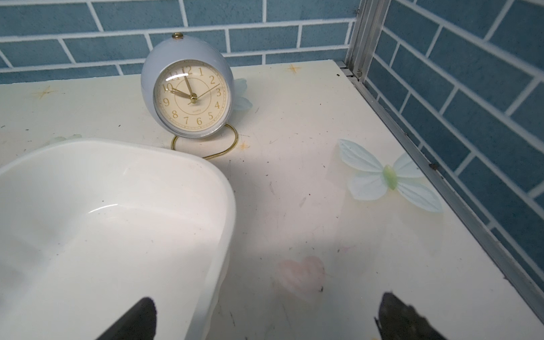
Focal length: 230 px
[request] Say whether the spot at (375, 216) is located less than 280 millimetres from the camera that shot this. Reply YES or NO.
[reply] YES.
[request] is the camera less than 100 millimetres away from the spot at (255, 175)
Reply YES or NO.
[reply] NO.
[request] Is the spot at (47, 141) at a shallower depth than the spot at (30, 198)? Reply YES or NO.
[reply] NO.
[request] depth from camera for the spot at (293, 272)
Roughly is fine. Answer in a sentence.
[reply] Its depth is about 173 millimetres.
[request] Work out how far the spot at (75, 133) is from the camera's viewpoint. Roughly is fine. Tell me briefly.
[reply] Looks like 269 millimetres.
[request] How far does the spot at (15, 298) lie from the point of view of this shot? Roughly is fine. Tell me briefly.
[reply] 151 millimetres.
[request] Estimate how far the spot at (30, 198) lies from the spot at (375, 216) in the physical scene. Roughly is fine. Tell me briefly.
[reply] Best guess: 277 millimetres.
